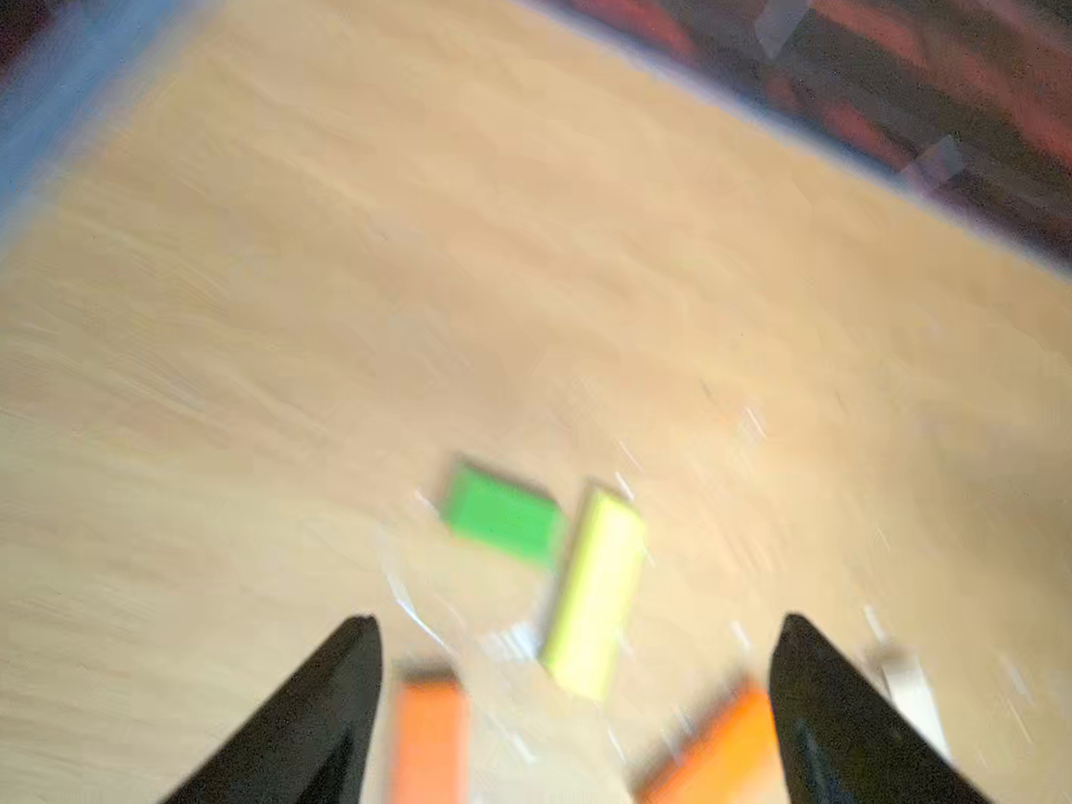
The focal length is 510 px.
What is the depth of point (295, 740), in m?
0.067
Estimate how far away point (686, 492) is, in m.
0.331
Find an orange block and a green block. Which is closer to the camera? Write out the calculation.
Orange block: at (432, 716), depth ≈ 23.7 cm
Green block: at (503, 515), depth ≈ 27.8 cm
Compare the depths: 23.7 < 27.8
Closer to the camera: orange block
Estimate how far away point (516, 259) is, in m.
0.352
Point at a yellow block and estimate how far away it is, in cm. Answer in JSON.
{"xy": [600, 582], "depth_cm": 28.3}
